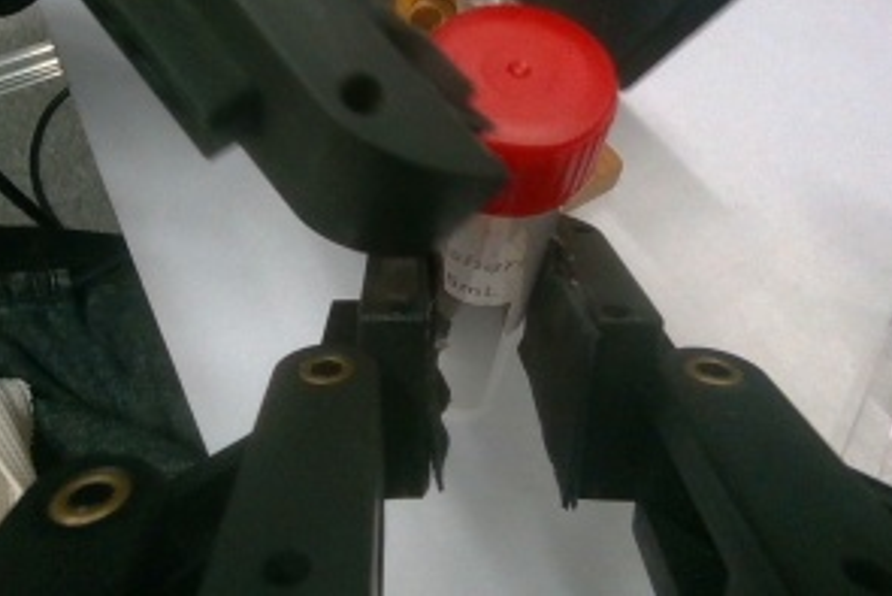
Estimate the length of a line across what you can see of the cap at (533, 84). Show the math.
True span ≈ 1.7 cm
Opposite edges: (510, 8), (567, 196)
Span in the image = √((567 − 510)² + (196 − 8)²) = 196 px
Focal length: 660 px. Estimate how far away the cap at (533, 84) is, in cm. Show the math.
Distance from the camera = focal length × true span / span in the image = 660 × 1.7 / 196 = 5.7 cm
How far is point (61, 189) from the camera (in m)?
1.039
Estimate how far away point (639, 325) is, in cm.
7.1
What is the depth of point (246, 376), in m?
0.208
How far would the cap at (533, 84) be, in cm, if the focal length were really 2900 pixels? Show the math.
Distance from the camera = focal length × true span / span in the image = 2900 × 1.7 / 196 = 25.2 cm
